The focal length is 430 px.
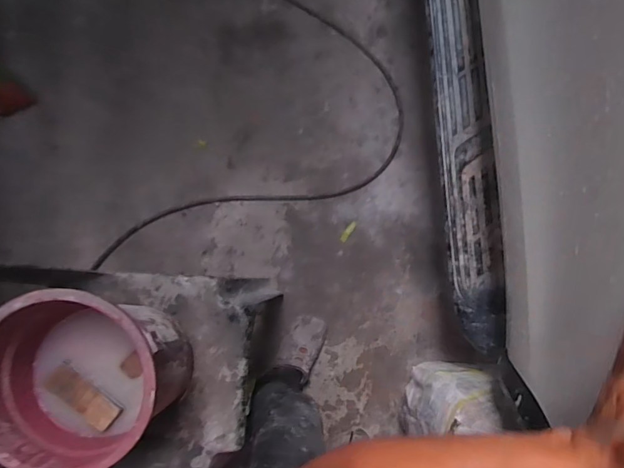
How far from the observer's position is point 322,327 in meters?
1.280

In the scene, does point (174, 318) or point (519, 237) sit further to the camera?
point (174, 318)

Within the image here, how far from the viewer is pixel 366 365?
4.297 feet

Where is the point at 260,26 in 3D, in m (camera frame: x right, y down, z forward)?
(-0.145, -0.643, 1.487)

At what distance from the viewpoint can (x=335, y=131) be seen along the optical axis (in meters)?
1.432

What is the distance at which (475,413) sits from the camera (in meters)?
0.703

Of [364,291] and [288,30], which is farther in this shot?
[288,30]

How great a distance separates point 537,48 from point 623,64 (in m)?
0.197

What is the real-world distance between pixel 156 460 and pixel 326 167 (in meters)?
0.932

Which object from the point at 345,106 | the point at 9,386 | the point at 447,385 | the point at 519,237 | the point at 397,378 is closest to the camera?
the point at 519,237

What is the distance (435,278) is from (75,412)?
3.271ft

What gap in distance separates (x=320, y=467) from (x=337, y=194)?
108.7cm

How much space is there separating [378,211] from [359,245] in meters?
0.125

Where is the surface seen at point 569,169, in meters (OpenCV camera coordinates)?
(0.303, -0.076, 0.476)

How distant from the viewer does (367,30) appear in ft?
4.828

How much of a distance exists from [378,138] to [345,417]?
896 mm

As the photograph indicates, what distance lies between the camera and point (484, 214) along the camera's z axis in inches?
34.69

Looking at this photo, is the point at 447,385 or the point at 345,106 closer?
the point at 447,385

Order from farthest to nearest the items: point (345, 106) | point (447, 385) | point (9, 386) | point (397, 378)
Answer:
point (345, 106) → point (397, 378) → point (447, 385) → point (9, 386)

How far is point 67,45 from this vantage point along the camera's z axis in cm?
148.7

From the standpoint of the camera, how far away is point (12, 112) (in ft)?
4.699

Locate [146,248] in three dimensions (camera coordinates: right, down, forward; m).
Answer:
(-0.487, 0.053, 1.397)

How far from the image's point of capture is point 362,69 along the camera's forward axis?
143.8 centimetres
